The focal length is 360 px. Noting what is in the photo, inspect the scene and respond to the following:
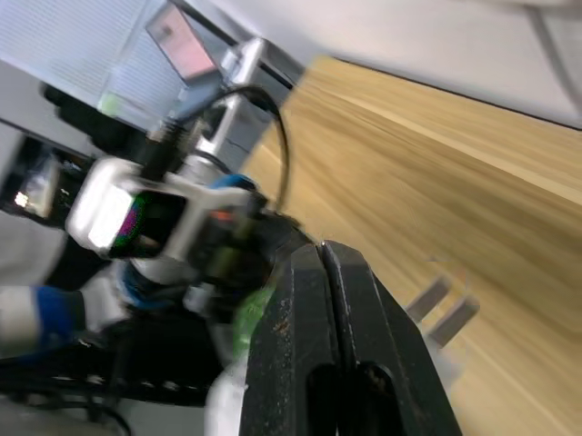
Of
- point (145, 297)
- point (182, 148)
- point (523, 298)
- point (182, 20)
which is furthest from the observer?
point (182, 20)

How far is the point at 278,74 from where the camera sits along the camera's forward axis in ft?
3.19

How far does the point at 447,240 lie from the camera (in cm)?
33.4

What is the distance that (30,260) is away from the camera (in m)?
0.57

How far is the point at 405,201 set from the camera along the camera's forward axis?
0.39 meters

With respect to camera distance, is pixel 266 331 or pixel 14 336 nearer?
pixel 266 331

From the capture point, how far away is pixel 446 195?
1.155ft

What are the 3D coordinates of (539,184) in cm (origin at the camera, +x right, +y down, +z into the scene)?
(20.7, -2.8, 29.5)

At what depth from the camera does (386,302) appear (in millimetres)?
71

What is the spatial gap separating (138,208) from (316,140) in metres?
0.43

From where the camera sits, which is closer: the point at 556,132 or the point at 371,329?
the point at 371,329

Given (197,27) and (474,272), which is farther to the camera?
(197,27)

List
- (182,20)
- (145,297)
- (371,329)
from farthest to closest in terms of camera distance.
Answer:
(182,20)
(145,297)
(371,329)

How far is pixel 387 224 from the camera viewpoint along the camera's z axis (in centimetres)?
39.3

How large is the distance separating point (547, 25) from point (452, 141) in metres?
0.16

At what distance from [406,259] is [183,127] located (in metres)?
0.26

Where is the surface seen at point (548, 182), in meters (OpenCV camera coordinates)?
(0.212, -0.030, 0.290)

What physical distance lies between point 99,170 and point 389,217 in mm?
300

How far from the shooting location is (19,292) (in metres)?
0.33

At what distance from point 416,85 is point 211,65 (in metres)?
0.75

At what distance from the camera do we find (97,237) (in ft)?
0.56

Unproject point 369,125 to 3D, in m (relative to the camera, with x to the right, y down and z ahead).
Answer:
(0.103, -0.123, 0.474)
